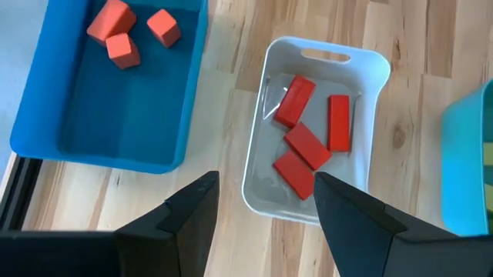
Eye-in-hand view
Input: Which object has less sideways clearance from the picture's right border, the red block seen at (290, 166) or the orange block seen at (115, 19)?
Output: the red block
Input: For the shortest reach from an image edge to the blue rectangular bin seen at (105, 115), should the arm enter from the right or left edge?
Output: left
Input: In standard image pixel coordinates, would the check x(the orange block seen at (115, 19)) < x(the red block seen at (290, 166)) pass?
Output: yes
